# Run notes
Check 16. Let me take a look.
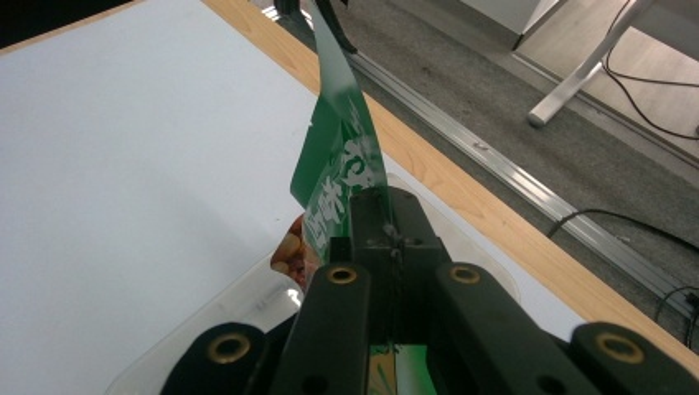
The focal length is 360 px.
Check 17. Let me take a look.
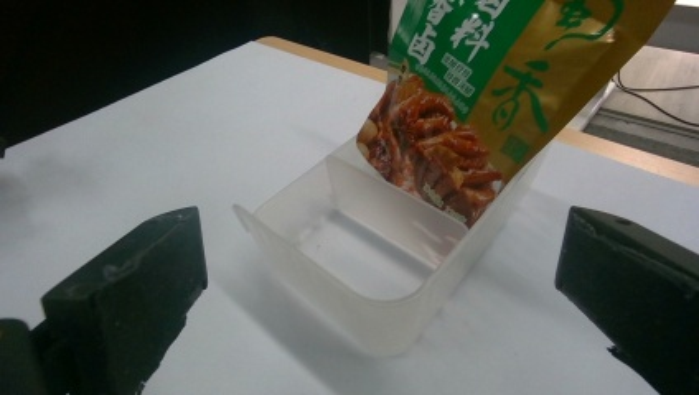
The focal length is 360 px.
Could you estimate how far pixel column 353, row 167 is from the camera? The distance from the camera to pixel column 353, row 167 is 273 mm.
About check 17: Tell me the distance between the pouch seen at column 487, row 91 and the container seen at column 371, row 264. The straight-line distance between the pouch seen at column 487, row 91 and the container seen at column 371, row 264 is 152 mm.
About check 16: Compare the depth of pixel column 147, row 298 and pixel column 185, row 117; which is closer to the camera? Looking at pixel column 147, row 298 and pixel column 185, row 117, what sits nearer the lens is pixel column 147, row 298.
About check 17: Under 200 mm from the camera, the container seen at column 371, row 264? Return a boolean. False
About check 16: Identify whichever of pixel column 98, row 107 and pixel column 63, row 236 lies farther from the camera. Between pixel column 98, row 107 and pixel column 63, row 236, the more distant from the lens is pixel column 98, row 107.
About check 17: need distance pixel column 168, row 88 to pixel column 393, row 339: The 3D distance between pixel column 168, row 88 and pixel column 393, row 339 comes to 499 mm.
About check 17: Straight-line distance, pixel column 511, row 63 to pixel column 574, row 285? Pixel column 574, row 285 lies at a distance from pixel column 511, row 63 of about 160 mm.
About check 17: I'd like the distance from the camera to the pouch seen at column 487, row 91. The depth of the pouch seen at column 487, row 91 is 217 mm.
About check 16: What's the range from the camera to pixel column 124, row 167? From where the picture was taken, pixel column 124, row 167 is about 340 mm away.
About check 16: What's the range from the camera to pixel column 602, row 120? Along the camera's viewing axis, pixel column 602, row 120 is 1334 mm out.
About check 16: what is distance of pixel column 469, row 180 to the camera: Looking through the camera, pixel column 469, row 180 is about 387 mm away.
